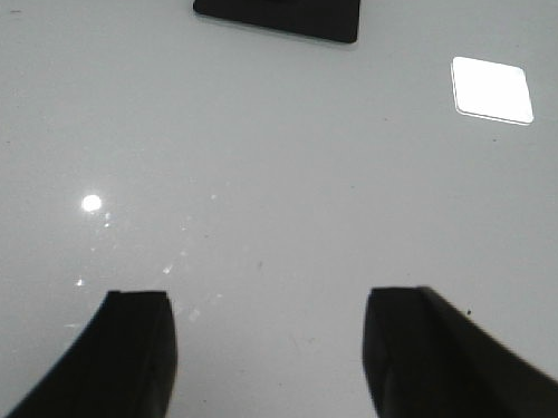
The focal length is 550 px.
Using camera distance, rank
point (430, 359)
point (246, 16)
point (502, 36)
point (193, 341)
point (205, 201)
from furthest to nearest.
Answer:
point (502, 36), point (246, 16), point (205, 201), point (193, 341), point (430, 359)

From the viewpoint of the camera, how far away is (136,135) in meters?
0.44

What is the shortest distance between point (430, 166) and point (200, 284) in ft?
0.72

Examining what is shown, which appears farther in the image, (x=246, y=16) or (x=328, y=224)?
(x=246, y=16)

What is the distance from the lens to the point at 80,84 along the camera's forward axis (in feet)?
1.49

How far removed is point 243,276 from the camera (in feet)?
1.27

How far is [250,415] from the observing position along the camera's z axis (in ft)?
1.12

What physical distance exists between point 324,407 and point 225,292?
0.10m

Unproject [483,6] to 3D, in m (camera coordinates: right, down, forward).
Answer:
(0.222, -0.221, 0.602)

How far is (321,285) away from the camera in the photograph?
39.2cm

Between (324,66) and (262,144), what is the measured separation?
11.6 cm

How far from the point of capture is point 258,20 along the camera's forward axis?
0.53 m

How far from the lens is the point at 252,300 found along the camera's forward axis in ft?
1.24

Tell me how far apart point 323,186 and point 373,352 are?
325 mm

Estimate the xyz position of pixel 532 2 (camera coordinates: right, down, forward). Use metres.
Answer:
(0.282, -0.230, 0.618)

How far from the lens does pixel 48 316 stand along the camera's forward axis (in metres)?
0.35

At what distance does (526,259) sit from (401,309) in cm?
36.9

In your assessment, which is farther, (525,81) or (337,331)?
(525,81)

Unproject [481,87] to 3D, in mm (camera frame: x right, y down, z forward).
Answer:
(192, -116, 529)

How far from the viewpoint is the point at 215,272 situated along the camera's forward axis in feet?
1.26

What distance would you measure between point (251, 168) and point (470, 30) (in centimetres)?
30.2

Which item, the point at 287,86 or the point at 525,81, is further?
the point at 525,81

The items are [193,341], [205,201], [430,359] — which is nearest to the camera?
[430,359]
